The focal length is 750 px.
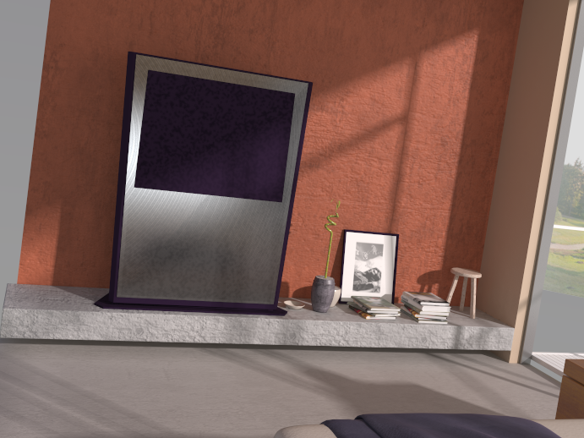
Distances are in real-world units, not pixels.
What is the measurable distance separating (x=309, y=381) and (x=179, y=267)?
3.58 ft

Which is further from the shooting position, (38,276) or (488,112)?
(488,112)

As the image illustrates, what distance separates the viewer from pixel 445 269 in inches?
237

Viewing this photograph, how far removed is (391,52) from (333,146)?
84 centimetres

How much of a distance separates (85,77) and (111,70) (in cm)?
17

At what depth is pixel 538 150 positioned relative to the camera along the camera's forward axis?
5.50 meters

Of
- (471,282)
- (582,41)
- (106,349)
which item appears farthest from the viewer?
(471,282)

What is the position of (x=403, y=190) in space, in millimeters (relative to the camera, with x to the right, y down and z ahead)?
(868, -220, 5783)

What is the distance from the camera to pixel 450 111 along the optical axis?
5.79 meters

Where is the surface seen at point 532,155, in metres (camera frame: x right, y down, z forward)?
(1.82, -0.48, 5.58)

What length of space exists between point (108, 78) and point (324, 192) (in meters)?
1.73

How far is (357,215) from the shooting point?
5.70 metres

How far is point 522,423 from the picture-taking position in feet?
9.21

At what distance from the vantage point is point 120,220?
4.72 meters

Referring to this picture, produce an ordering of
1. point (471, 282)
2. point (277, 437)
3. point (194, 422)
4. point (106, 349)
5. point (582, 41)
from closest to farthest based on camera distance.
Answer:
point (277, 437) → point (194, 422) → point (106, 349) → point (582, 41) → point (471, 282)

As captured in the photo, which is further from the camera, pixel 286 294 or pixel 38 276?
pixel 286 294

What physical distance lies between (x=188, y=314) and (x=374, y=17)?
8.28 feet

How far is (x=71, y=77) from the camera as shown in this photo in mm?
4912

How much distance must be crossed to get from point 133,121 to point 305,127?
113 centimetres

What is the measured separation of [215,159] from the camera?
4851mm

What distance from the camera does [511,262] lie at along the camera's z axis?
18.8 ft

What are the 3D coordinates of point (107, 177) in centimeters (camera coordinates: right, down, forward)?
(-123, -28, 509)

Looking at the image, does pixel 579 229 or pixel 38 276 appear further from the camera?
pixel 579 229
